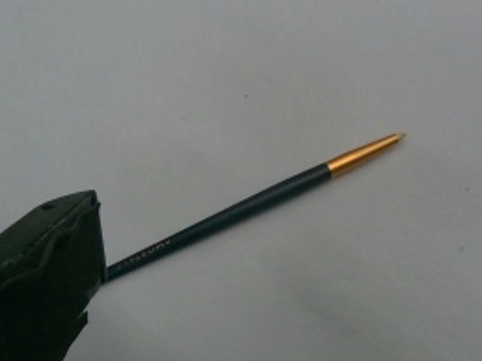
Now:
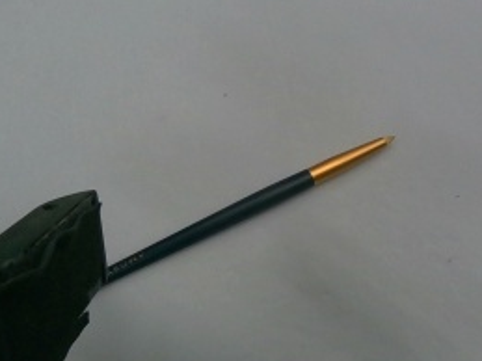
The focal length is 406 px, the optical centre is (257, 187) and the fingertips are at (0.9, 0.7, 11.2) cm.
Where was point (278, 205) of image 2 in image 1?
[291, 199]
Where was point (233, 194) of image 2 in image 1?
[249, 189]
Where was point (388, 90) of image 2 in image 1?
[397, 92]
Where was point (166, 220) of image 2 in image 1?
[169, 223]
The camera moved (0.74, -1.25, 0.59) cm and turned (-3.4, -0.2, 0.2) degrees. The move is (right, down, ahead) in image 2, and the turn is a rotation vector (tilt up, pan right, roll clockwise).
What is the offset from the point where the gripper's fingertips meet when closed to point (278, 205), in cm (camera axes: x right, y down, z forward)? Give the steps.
In image 1: (291, 199)
Lens distortion: small
Corrected for the turn = (291, 199) rotated by (3.4, 0.2, -0.2) degrees = (292, 175)
Shift in y = 175 − 205 = -30 px
Pixels from centre = 175 − 187 = -12 px
Depth = (focal length × move down − pixels from centre × move ahead) / shift = (406 × (-1.25) − (-12) × 0.59) / (-30) = (-507.5 − (-7.08)) / (-30) = -500.42 / (-30) = 16.7 cm
Right of the camera = (x − centre x) × depth / focal length = (278 − 257) × 16.7 / 406 = 0.9 cm
Down from the camera = (y − centre y) × depth / focal length = (205 − 187) × 16.7 / 406 = 0.7 cm
From the fingertips = (right, down, depth) − fingertips = (0.9, 0.7, 16.7) − (0.9, 0.7, 11.2) = (0.0, 0.0, 5.5) cm
Would the fingertips close on that exact spot? no
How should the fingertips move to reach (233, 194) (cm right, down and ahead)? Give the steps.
In image 1: (249, 189)
Lens distortion: small
Corrected for the turn = (249, 189) rotated by (3.4, 0.2, -0.2) degrees = (250, 165)
Shift in y = 165 − 194 = -29 px
Pixels from centre = 165 − 187 = -22 px
Depth = (focal length × move down − pixels from centre × move ahead) / shift = (406 × (-1.25) − (-22) × 0.59) / (-29) = (-507.5 − (-12.98)) / (-29) = -494.52 / (-29) = 17.1 cm
Right of the camera = (x − centre x) × depth / focal length = (233 − 257) × 17.1 / 406 = -1.0 cm
Down from the camera = (y − centre y) × depth / focal length = (194 − 187) × 17.1 / 406 = 0.3 cm
From the fingertips = (right, down, depth) − fingertips = (-1.0, 0.3, 17.1) − (0.9, 0.7, 11.2) = (-1.9, -0.4, 5.9) cm
Would the fingertips close on that exact spot? no
